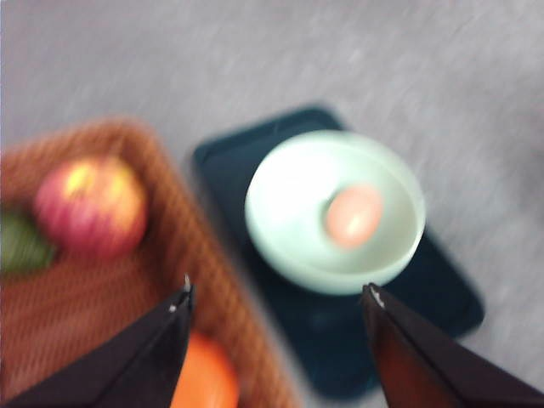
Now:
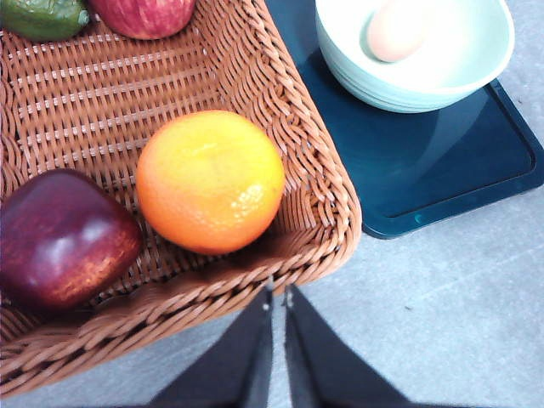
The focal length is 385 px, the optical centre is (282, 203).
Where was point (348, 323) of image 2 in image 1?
out of view
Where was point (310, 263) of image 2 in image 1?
out of view
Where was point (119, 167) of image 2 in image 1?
hidden
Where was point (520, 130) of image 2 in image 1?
[452, 270]
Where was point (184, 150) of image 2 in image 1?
hidden
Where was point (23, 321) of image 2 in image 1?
out of view
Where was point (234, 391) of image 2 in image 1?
on the gripper
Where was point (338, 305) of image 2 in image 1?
out of view
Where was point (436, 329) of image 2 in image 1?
out of view
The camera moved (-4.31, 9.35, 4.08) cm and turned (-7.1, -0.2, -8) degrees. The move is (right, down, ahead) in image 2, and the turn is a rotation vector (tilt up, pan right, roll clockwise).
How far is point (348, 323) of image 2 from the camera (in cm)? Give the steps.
Match in image 1: out of view, so can't triangulate
Depth by eye ≈ 23.5 cm
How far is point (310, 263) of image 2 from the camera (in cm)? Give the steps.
Match in image 1: out of view, so can't triangulate
Depth by eye ≈ 17.9 cm
